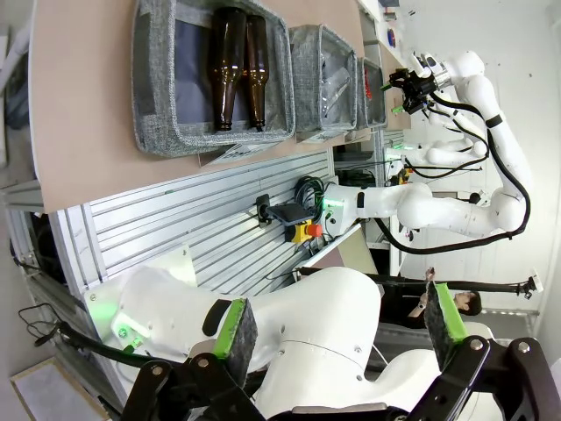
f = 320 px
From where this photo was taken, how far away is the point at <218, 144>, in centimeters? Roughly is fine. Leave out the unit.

38

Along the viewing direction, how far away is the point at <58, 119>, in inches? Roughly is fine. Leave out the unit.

11

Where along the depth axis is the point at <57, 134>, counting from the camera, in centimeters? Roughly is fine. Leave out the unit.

27

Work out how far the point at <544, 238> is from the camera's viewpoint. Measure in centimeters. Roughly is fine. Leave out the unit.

244

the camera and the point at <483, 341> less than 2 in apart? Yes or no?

No.

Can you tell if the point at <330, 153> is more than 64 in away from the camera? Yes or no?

No.

